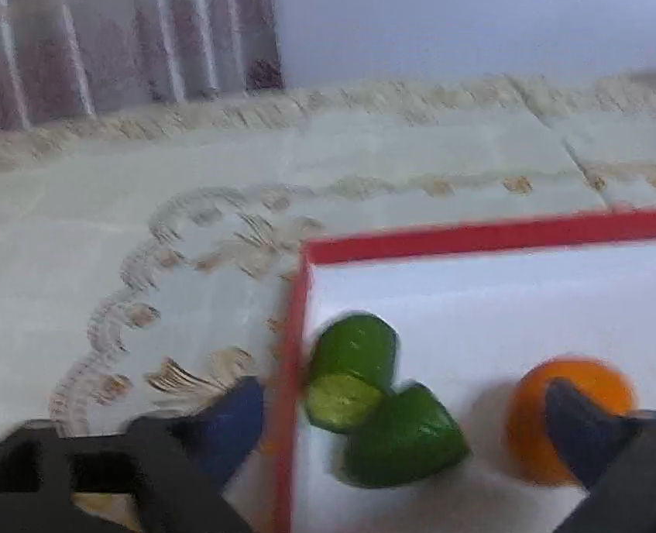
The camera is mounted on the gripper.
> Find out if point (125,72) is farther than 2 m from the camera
No.
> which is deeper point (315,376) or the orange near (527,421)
Point (315,376).
